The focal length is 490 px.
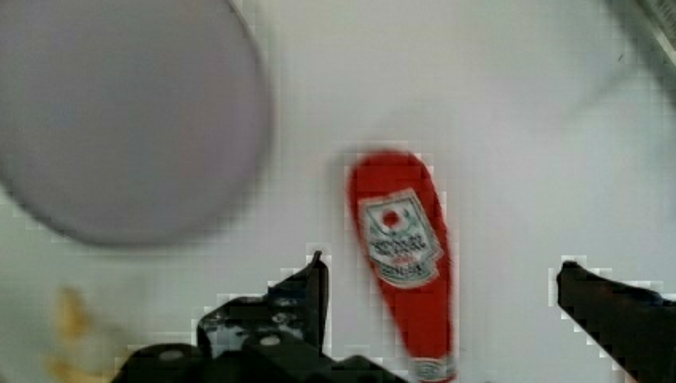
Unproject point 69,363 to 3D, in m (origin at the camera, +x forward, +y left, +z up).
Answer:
(0.422, 0.237, -0.150)

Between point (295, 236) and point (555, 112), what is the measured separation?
0.804 feet

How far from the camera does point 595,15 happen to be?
1.352 feet

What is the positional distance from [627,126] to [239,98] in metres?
0.33

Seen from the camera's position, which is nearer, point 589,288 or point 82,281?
point 589,288

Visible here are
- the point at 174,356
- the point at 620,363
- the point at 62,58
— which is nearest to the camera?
the point at 174,356

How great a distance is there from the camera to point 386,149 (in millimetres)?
415

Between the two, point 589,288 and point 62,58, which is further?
point 62,58

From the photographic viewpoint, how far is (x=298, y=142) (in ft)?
1.36

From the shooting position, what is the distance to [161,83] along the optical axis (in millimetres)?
394

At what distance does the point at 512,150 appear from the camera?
0.42 m

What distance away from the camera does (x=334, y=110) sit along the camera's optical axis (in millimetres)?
414

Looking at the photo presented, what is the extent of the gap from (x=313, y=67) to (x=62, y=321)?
0.31m

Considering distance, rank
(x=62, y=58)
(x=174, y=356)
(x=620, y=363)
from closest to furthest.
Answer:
(x=174, y=356)
(x=620, y=363)
(x=62, y=58)

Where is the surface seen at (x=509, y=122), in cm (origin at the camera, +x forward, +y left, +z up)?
(41.5, -13.9, 5.6)

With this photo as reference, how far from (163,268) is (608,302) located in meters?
0.36

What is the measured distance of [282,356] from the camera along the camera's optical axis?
0.311 ft

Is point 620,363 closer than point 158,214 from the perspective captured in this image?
Yes

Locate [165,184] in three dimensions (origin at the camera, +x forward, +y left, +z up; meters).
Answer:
(0.412, 0.151, 0.003)

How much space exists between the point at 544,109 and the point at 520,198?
0.08 metres

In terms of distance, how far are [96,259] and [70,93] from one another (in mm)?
140

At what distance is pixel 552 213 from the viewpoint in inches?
16.52

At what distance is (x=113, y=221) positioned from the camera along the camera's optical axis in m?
0.41
